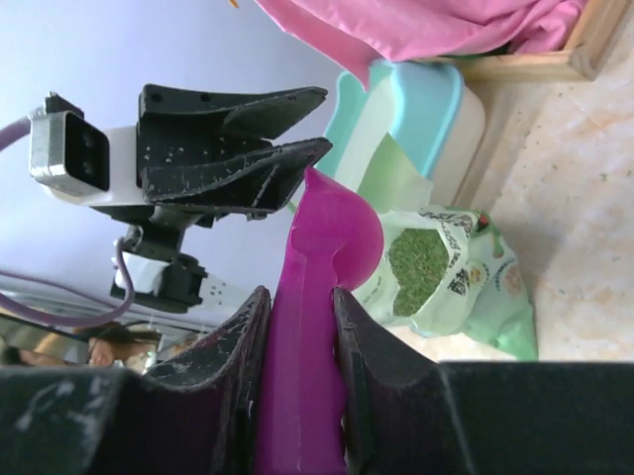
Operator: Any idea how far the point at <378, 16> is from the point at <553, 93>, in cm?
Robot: roughly 26.0 centimeters
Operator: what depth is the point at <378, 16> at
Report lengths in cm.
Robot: 53.5 centimeters.
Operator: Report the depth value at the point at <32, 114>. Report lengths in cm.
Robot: Depth: 22.6 centimeters.
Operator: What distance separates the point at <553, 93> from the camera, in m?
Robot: 0.520 meters from the camera.
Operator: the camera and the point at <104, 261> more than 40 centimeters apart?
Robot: Yes.
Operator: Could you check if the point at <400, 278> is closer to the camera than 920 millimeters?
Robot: Yes.
